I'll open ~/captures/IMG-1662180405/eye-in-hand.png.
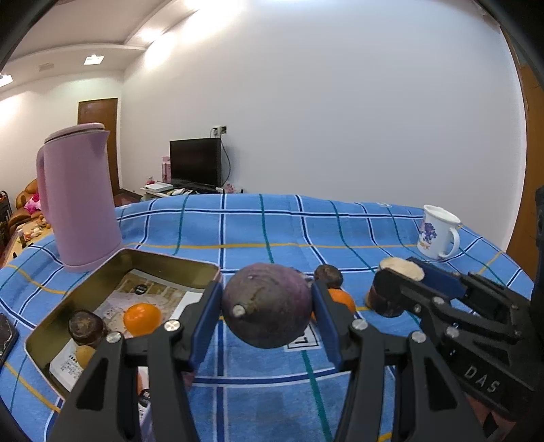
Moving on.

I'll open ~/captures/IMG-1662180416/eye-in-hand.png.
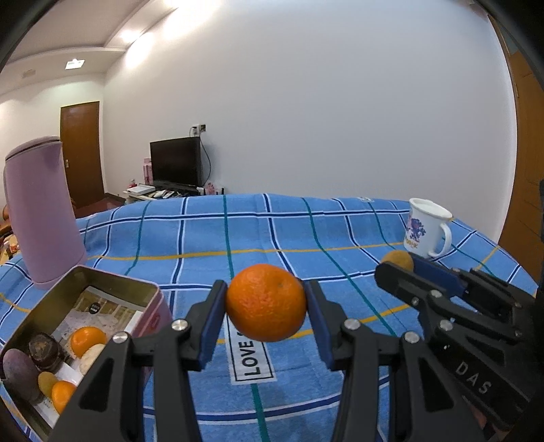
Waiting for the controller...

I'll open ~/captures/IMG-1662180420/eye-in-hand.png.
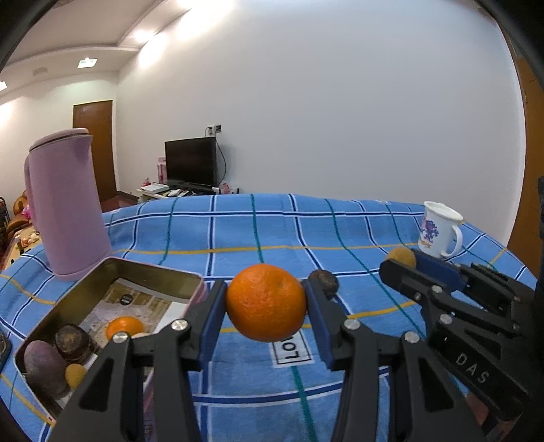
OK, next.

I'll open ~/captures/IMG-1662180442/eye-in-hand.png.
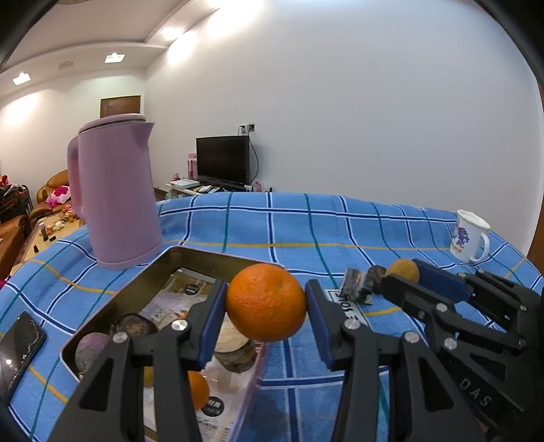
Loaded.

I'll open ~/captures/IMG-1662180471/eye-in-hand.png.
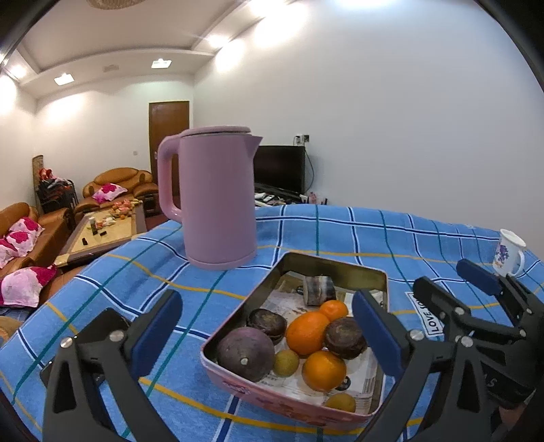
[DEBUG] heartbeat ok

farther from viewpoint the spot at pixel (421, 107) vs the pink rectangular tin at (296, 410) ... The spot at pixel (421, 107)
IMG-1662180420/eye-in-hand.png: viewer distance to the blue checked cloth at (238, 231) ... 35.7 centimetres
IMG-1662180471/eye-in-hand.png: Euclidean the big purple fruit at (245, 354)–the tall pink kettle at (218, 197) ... 22.3 centimetres
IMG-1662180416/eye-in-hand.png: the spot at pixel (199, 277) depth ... 26.1 centimetres
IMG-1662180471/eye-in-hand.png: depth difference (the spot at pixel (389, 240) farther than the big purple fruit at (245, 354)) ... 24.6 centimetres
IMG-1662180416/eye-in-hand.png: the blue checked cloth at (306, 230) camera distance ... 37.0 centimetres
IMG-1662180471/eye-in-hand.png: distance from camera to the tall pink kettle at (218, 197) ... 30.0 centimetres
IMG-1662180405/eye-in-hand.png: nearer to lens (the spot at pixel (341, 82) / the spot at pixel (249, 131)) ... The spot at pixel (341, 82)
